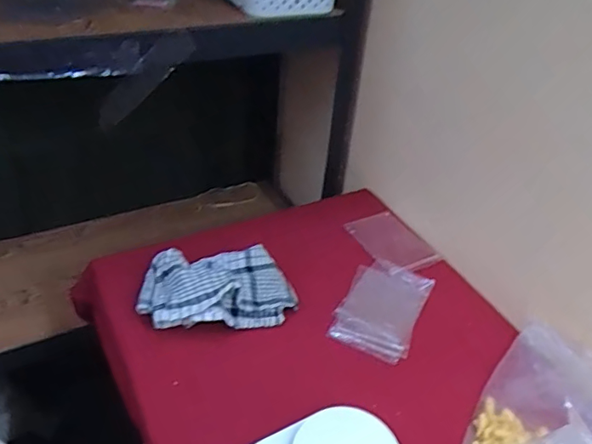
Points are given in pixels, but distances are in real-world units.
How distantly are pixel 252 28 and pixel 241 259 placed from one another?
31.6 centimetres

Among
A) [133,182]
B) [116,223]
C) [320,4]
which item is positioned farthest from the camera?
[133,182]

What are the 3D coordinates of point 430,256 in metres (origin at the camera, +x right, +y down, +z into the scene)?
(0.218, 0.056, 0.830)

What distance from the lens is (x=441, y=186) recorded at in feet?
3.35

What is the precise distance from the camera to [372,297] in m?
0.74

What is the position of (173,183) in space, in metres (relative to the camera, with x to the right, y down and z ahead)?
(-0.379, -0.120, 1.622)

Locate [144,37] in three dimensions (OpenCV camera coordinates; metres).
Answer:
(-0.198, -0.241, 0.681)

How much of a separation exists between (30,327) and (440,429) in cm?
69.3

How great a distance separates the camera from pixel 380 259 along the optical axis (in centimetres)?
83.5

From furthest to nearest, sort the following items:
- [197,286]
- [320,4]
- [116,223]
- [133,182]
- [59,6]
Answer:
[133,182] > [116,223] > [320,4] > [59,6] > [197,286]

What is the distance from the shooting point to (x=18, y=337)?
2.915 feet

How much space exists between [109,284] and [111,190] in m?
0.89

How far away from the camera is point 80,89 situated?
2.368 feet

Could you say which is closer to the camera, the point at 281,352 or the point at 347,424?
the point at 347,424

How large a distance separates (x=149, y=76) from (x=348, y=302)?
0.42 metres

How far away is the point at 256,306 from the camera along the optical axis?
69.8cm

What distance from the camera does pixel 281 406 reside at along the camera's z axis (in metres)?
0.71

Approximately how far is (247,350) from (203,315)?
86 millimetres

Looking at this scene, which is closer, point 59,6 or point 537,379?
point 537,379

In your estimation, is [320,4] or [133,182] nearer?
[320,4]

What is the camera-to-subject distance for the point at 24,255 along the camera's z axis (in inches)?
40.03

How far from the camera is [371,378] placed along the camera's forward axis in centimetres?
71.9

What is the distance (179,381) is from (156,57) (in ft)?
1.40
